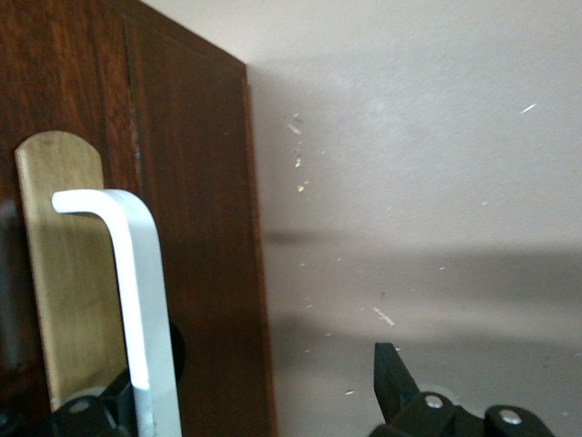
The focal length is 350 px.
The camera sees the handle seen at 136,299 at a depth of 0.109 m.
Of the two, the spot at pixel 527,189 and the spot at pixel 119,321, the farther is the spot at pixel 527,189.
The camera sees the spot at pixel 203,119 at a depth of 0.205 m.
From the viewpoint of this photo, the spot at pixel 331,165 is 0.238 m away.
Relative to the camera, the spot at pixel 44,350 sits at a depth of 0.116 m.
